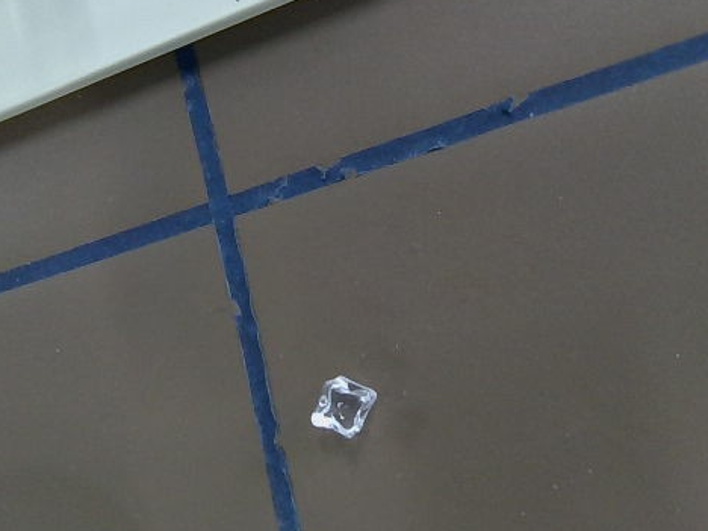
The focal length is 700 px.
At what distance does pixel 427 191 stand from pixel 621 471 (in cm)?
12.9

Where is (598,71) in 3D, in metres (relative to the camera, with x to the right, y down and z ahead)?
(0.093, -0.074, 0.268)

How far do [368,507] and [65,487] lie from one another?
148 millimetres

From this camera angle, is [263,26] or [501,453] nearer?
[501,453]

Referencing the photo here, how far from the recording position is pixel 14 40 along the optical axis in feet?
1.157

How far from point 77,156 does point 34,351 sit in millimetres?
96

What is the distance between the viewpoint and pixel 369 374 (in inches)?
11.26

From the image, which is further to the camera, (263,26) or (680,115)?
(263,26)

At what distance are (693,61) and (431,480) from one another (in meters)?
0.187

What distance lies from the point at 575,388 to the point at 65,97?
270mm

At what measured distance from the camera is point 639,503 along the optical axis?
0.826 ft

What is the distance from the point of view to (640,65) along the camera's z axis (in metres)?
0.263

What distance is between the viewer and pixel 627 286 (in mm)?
259

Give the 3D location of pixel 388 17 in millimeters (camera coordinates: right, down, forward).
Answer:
(14, -104, 296)

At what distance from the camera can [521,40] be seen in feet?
0.912

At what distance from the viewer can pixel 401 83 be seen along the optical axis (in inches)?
11.48

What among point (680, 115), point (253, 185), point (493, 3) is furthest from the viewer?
point (253, 185)

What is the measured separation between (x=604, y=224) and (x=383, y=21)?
0.406ft

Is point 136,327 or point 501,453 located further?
point 136,327

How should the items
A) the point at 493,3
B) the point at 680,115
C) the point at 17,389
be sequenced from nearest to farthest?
the point at 680,115, the point at 493,3, the point at 17,389

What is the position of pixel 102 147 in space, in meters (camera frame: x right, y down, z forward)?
(-0.120, -0.056, 0.334)

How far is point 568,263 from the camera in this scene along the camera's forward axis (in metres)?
0.266

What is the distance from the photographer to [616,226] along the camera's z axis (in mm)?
262
